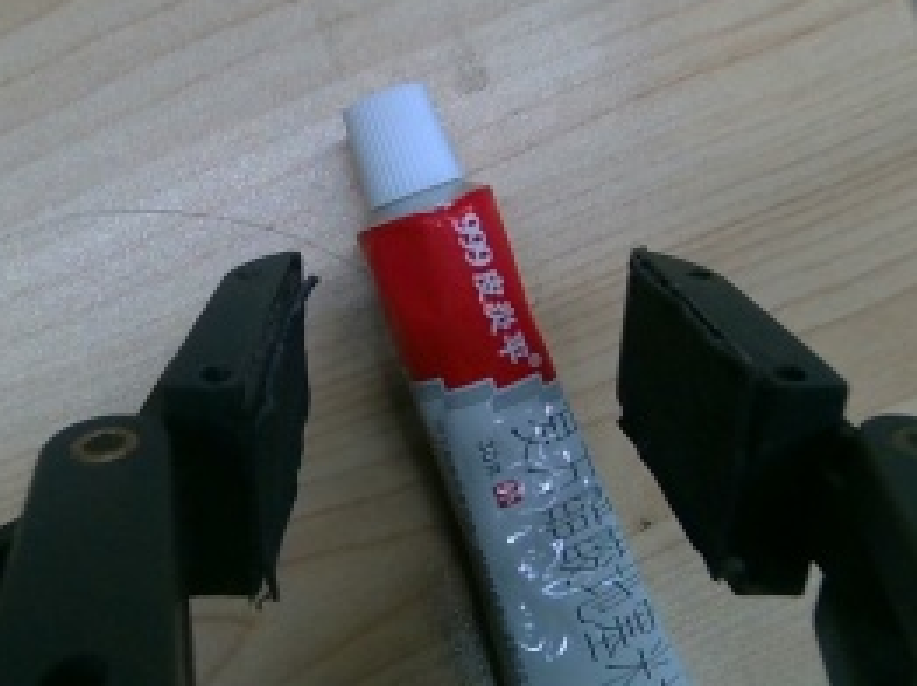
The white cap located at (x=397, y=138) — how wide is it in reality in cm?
1.3 cm
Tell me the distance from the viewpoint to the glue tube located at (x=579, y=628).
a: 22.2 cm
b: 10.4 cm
b
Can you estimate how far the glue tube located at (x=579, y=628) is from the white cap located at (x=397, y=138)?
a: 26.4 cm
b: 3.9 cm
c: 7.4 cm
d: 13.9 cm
c
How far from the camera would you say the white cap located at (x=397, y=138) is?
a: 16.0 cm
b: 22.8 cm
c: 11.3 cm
c
